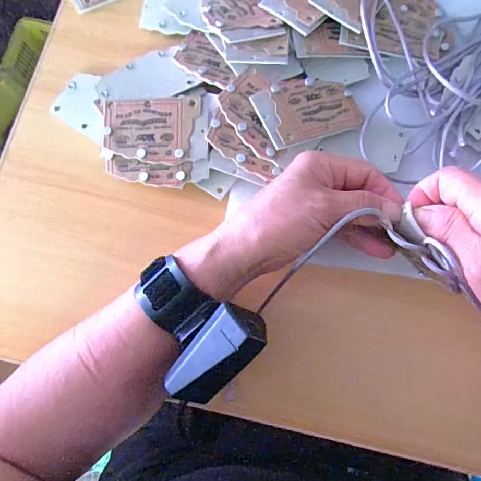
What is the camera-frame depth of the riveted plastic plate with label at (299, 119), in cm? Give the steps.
Opposite edges: (262, 124), (353, 99)
True span across the line of sight ~ 7.6 cm
Apparent span = sqrt((353 - 262)**2 + (124 - 99)**2) = 94 px
Focal length ~ 390 px
Distance = focal length * true span / apparent span = 390 * 7.6 / 94 = 31.5 cm
